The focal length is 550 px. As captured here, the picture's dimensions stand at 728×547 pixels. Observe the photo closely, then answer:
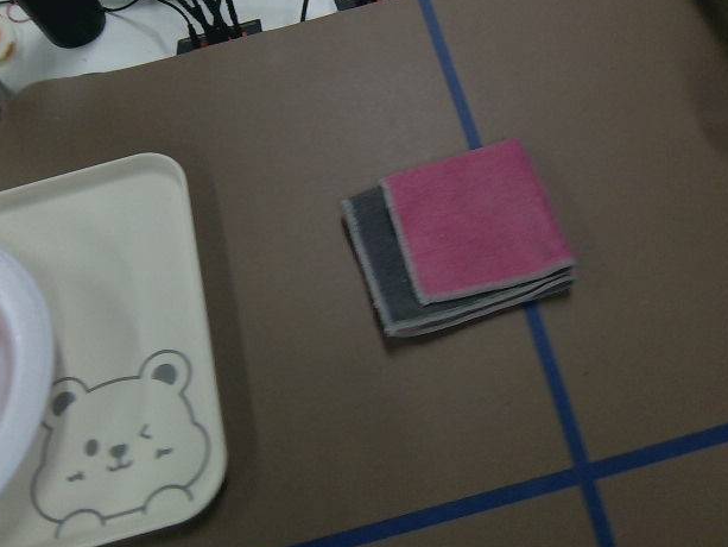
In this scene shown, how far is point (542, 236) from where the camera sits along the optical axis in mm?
394

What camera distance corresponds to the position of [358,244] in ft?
1.298

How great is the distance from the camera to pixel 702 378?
0.372 metres

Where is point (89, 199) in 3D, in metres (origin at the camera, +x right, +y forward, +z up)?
(-0.209, 0.415, 0.057)

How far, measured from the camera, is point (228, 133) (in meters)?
0.429

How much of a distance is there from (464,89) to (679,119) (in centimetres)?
17.1

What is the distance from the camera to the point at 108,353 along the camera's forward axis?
1.249ft

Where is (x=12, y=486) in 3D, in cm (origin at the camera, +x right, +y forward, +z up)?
(-22.9, 35.6, -13.9)

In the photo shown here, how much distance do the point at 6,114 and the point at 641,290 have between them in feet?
1.665

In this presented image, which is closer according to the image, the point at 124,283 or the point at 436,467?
the point at 436,467

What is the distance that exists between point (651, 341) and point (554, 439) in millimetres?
98

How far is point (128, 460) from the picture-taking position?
0.362m

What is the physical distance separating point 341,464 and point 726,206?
1.112 ft

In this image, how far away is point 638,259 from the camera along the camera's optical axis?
1.300 feet

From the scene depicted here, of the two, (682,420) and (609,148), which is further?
(609,148)

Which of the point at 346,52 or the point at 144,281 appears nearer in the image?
the point at 144,281

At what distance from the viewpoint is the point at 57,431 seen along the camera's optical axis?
14.31 inches

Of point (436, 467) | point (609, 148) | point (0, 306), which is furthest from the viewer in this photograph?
point (609, 148)

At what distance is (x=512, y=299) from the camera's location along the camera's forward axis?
38.7cm

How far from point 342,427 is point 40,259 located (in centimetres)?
25.2

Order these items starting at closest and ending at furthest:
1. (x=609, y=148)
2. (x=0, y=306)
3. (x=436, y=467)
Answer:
(x=436, y=467), (x=0, y=306), (x=609, y=148)

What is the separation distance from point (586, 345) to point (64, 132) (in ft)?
1.397

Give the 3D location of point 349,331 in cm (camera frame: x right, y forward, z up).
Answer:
(-1.0, 38.2, -4.0)
